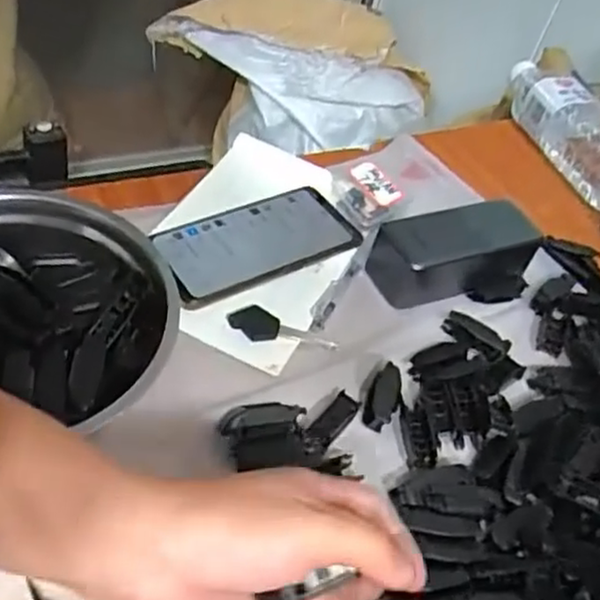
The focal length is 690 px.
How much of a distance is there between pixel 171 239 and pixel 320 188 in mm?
145

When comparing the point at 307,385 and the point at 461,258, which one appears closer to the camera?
the point at 307,385

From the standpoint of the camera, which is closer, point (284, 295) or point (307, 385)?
point (307, 385)

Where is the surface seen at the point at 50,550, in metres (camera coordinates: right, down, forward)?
(-0.095, 0.095, 0.260)

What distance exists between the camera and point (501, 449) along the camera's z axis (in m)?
0.458

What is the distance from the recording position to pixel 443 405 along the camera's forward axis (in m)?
0.473

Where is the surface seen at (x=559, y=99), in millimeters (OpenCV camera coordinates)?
(252, -197, 692)

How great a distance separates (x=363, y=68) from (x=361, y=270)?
2.228 feet

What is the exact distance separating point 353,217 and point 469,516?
259mm

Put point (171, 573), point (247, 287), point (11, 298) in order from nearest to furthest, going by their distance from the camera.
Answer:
point (171, 573) < point (11, 298) < point (247, 287)

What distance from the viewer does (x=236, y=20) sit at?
115.4 cm

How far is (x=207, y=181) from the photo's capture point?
580mm

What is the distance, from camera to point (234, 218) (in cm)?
55.4

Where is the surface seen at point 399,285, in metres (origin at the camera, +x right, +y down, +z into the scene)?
(0.077, -0.012, 0.551)

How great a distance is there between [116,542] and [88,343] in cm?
18.0

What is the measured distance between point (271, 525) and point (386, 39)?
100.5 centimetres

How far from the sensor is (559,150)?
704mm

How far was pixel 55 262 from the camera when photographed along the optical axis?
0.459 metres

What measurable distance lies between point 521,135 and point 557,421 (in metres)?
0.355

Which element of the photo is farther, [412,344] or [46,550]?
[412,344]

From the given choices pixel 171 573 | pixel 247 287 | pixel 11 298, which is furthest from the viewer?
pixel 247 287

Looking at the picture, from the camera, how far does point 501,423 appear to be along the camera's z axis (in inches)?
18.54

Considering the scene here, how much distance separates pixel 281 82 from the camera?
3.786 ft
